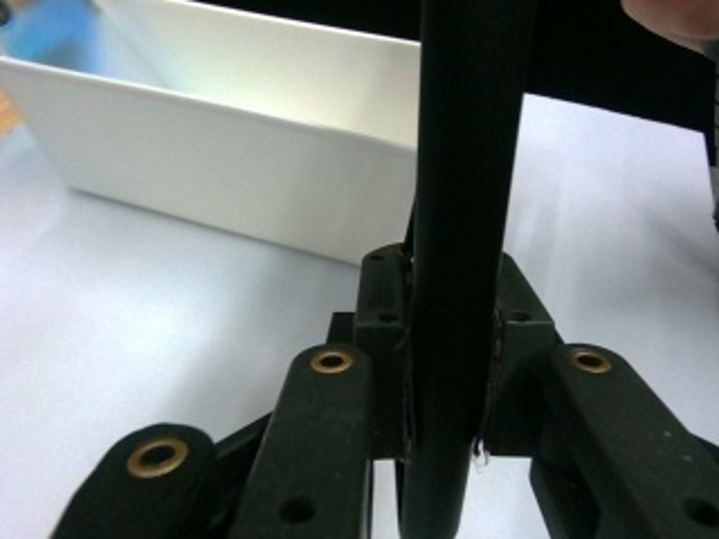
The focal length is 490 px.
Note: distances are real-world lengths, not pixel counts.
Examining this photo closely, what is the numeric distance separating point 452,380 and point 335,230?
0.192 metres

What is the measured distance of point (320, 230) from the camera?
0.881ft

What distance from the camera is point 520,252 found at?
11.70 inches

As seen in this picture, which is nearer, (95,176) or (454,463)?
(454,463)

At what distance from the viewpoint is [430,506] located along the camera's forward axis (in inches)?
3.47

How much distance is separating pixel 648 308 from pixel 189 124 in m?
0.266

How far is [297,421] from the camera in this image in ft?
0.203

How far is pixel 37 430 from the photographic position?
224 mm

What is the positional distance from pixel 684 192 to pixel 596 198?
0.071 m

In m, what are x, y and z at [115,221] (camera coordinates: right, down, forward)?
(-0.150, -0.030, 0.310)

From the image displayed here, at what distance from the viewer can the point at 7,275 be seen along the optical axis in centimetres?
28.2

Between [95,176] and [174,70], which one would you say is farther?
[174,70]

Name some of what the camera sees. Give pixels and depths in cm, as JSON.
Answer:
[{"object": "white bin", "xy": [248, 144], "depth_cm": 23.8}]

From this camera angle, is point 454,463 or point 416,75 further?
point 416,75

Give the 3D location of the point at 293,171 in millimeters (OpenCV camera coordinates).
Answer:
(-32, -48, 241)

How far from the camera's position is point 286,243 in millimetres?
289

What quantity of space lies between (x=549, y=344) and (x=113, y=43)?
35.1 cm

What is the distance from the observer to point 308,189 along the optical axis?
247 millimetres
